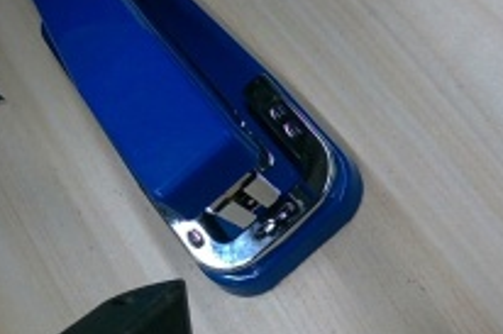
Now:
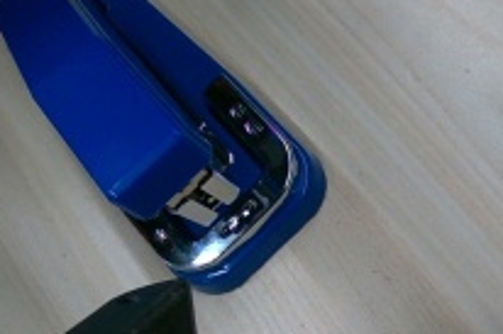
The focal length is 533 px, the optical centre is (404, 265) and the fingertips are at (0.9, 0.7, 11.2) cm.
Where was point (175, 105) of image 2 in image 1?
[221, 104]
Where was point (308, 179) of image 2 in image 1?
[346, 184]
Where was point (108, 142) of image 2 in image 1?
[155, 140]
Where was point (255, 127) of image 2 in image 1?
[295, 130]
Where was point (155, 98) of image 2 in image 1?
[205, 98]
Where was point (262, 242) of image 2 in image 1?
[296, 246]
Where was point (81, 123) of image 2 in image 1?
[128, 119]
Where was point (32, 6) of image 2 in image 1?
out of view
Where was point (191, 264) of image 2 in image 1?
[224, 265]
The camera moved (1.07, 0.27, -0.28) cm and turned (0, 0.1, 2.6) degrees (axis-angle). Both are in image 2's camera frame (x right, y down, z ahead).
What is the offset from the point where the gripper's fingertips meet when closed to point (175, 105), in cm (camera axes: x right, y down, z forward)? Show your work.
Same point in image 1: (221, 104)
Lens distortion: small
With the camera's turn undone = (221, 104) rotated by (0, -0.1, -2.6) degrees = (213, 112)
Disparity in x = 213 - 175 = 38 px
Pixels from centre = 213 - 404 = -191 px
Depth = (focal length × move right - pixels from centre × move ahead) / disparity = (533 × 1.07 - (-191) × (-0.28)) / 38 = (570.31 - 53.48) / 38 = 516.83 / 38 = 13.6 cm
Right of the camera = (x - centre x) × depth / focal length = (175 - 404) × 13.6 / 533 = -5.8 cm
Down from the camera = (y - centre y) × depth / focal length = (105 - 265) × 13.6 / 533 = -4.1 cm
Offset = (right, down, depth) - fingertips = (-5.8, -4.1, 13.6) - (0.9, 0.7, 11.2) = (-6.7, -4.8, 2.4) cm
If I closed now, would that point be between the fingertips? no
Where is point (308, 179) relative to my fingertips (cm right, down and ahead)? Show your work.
Same point in image 1: (346, 184)
Lens distortion: small
With the camera's turn undone = (346, 184) rotated by (0, -0.1, -2.6) degrees = (341, 187)
Disparity in x = 341 - 308 = 33 px
Pixels from centre = 341 - 404 = -63 px
Depth = (focal length × move right - pixels from centre × move ahead) / disparity = (533 × 1.07 - (-63) × (-0.28)) / 33 = (570.31 - 17.64) / 33 = 552.67 / 33 = 16.7 cm
Right of the camera = (x - centre x) × depth / focal length = (308 - 404) × 16.7 / 533 = -3.0 cm
Down from the camera = (y - centre y) × depth / focal length = (179 - 265) × 16.7 / 533 = -2.7 cm
Offset = (right, down, depth) - fingertips = (-3.0, -2.7, 16.7) - (0.9, 0.7, 11.2) = (-3.9, -3.4, 5.5) cm
If I closed now, would that point be between the fingertips? no
